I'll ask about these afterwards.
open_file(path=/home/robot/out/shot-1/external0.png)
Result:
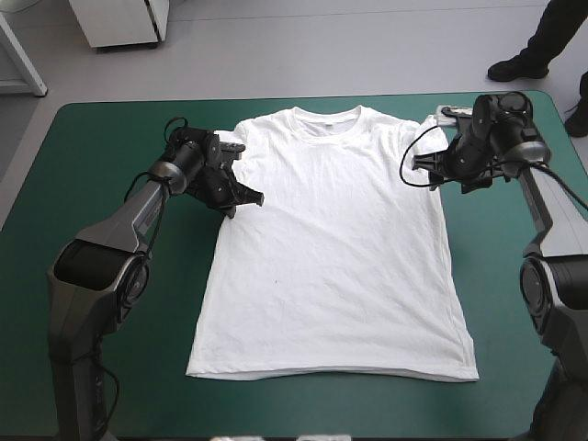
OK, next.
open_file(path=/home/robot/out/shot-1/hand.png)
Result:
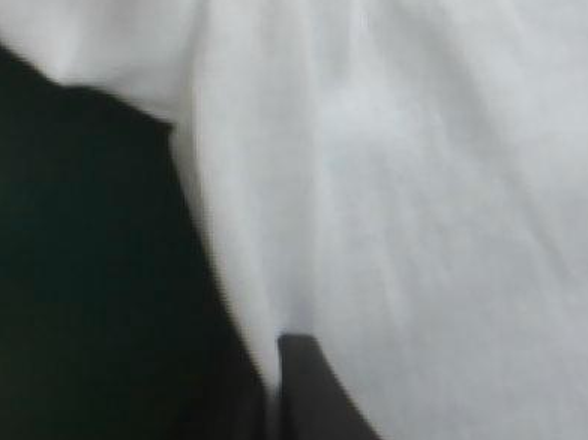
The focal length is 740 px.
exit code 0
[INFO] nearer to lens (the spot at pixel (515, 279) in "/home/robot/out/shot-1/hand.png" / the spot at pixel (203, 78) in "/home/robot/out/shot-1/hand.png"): the spot at pixel (203, 78) in "/home/robot/out/shot-1/hand.png"
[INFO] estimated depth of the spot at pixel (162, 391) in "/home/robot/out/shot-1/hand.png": 0.118 m
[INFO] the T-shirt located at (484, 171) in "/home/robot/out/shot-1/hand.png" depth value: 0.124 m
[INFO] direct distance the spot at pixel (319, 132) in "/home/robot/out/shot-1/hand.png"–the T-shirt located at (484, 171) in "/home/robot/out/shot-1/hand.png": 0.029 m
